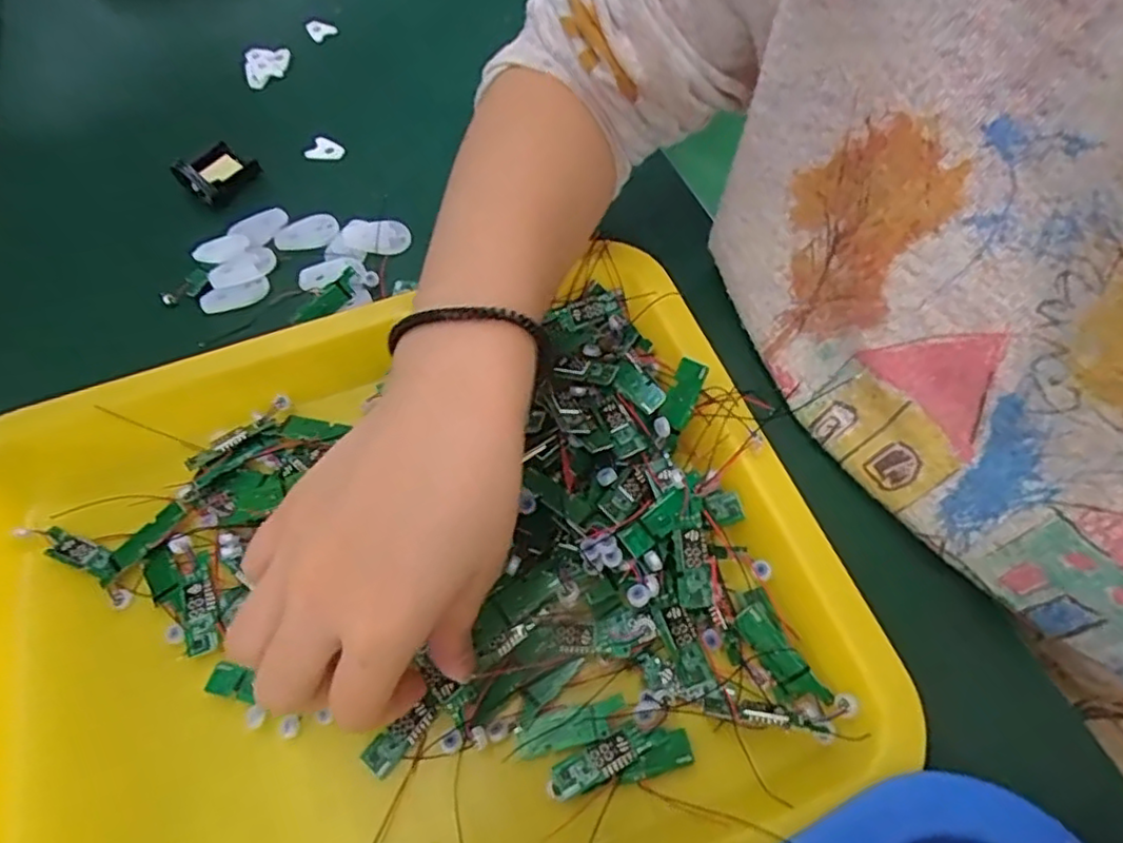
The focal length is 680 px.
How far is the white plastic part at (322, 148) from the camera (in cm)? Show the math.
Endpoints: (304, 151), (345, 153)
Actual span ≈ 2.7 cm
Apparent span = √((345 - 304)² + (153 - 151)²) = 41 px
Distance from the camera = focal length × actual span / apparent span = 680 × 2.7 / 41 = 44.8 cm
